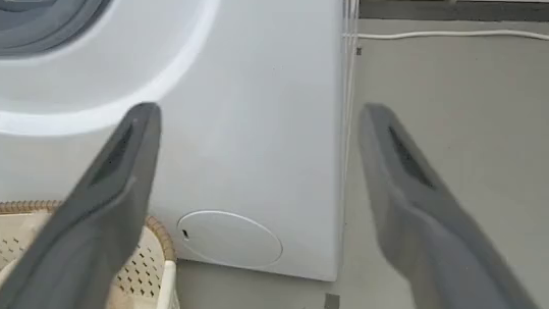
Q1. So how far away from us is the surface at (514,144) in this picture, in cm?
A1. 71.2

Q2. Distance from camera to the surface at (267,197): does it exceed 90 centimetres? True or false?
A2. False.

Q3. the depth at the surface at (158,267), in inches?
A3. 21.2

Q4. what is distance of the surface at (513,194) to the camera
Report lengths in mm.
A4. 663

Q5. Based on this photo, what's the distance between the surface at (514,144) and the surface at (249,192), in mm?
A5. 435

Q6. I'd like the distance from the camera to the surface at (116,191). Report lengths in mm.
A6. 83

